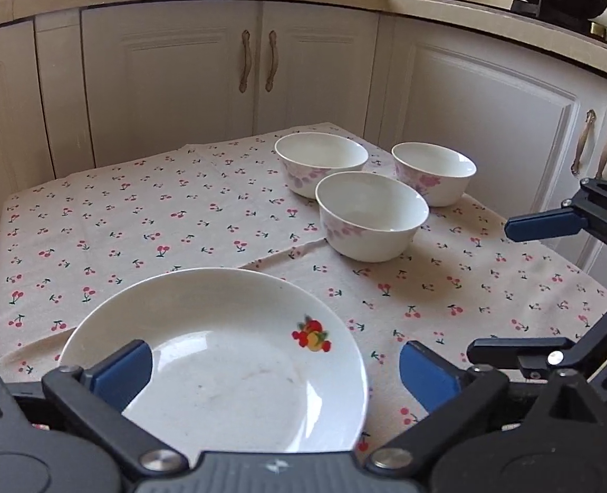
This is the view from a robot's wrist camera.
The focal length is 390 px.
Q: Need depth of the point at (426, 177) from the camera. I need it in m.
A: Around 0.430 meters.
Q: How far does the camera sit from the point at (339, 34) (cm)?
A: I'd estimate 88.3 centimeters.
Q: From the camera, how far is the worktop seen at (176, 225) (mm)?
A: Close to 396 millimeters.
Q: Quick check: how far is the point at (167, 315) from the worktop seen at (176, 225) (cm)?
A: 15.8 centimeters
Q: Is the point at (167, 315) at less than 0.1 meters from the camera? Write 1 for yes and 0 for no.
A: 0
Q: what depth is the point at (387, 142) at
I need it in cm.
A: I'd say 107.3 centimeters.
